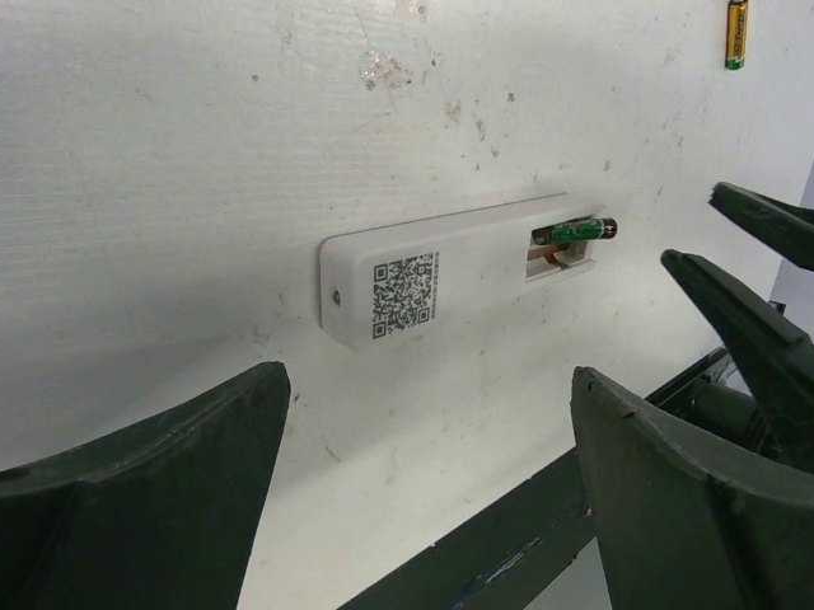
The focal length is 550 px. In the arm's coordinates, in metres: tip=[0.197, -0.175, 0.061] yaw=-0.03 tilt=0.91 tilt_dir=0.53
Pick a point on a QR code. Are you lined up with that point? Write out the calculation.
QR code: pixel (407, 278)
Spot straight below the gripper: (341, 328)
Error right in the image ≈ 0.024 m
Error up in the image ≈ 0.011 m
Image right, in the arm's axes = (cos(yaw), sin(yaw)) = (cos(-0.03), sin(-0.03)) = (1.000, -0.030)
Image up, in the arm's axes = (-sin(yaw), cos(yaw)) = (0.030, 1.000)
Move = error right · image right + error up · image up = 0.024 · (1.000, -0.030) + 0.011 · (0.030, 1.000) = (0.024, 0.010) m
Goal = tip + move = (0.197, -0.175) + (0.024, 0.010) = (0.221, -0.165) m
Length of the move = √(0.024² + 0.010²) = 0.026 m
Lined up (within 0.02 m)? 0.026 ≥ 0.02, so no
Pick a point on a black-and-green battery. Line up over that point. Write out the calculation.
Black-and-green battery: pixel (586, 229)
Spot straight below the gripper: (341, 328)
Error right in the image ≈ 0.128 m
Error up in the image ≈ 0.005 m
Image right, in the arm's axes = (cos(yaw), sin(yaw)) = (cos(-0.03), sin(-0.03)) = (1.000, -0.030)
Image up, in the arm's axes = (-sin(yaw), cos(yaw)) = (0.030, 1.000)
Move = error right · image right + error up · image up = 0.128 · (1.000, -0.030) + 0.005 · (0.030, 1.000) = (0.128, 0.001) m
Goal = tip + move = (0.197, -0.175) + (0.128, 0.001) = (0.325, -0.174) m
Length of the move = √(0.128² + 0.001²) = 0.128 m
Already lined up (within 0.02 m)? 0.128 ≥ 0.02, so no
